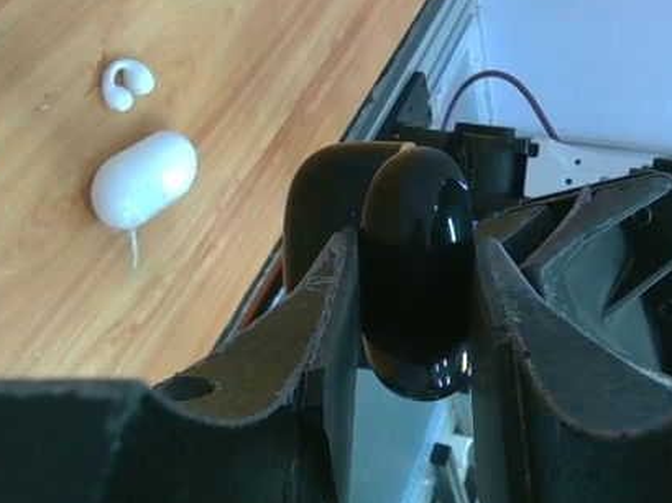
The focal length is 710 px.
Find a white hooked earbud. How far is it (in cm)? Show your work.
Location: (138, 83)
Edge pixels: (106, 103), (143, 65)
Apparent span = √((143 - 106)² + (103 - 65)²) = 53 px
True span ≈ 2.7 cm
Depth = focal length × true span / apparent span = 710 × 2.7 / 53 = 36.2 cm
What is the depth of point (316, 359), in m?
0.083
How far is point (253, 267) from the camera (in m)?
0.509
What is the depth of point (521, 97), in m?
0.993
